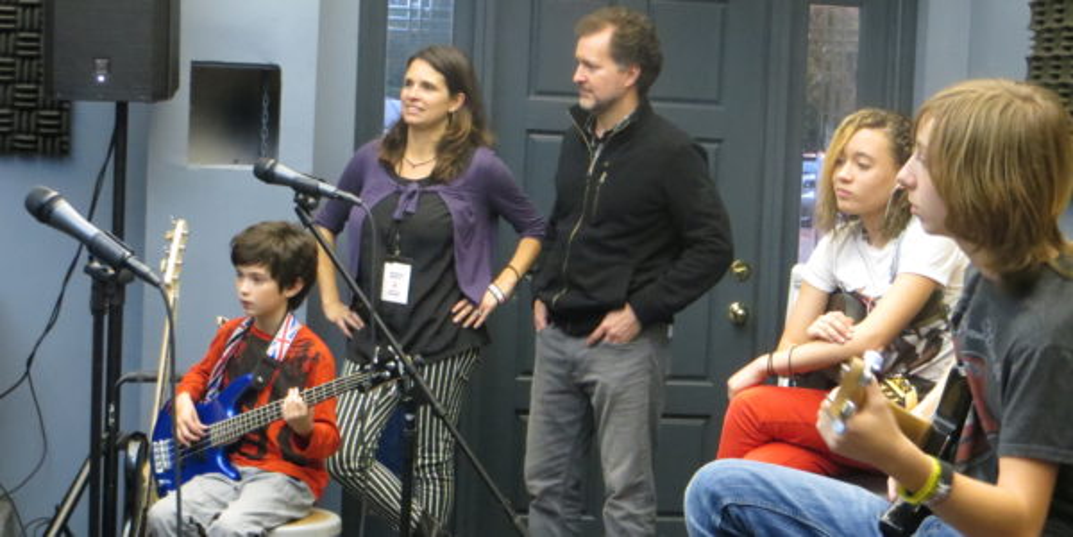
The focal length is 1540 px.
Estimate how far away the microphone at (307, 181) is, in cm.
373.0
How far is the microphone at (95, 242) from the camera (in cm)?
324.6
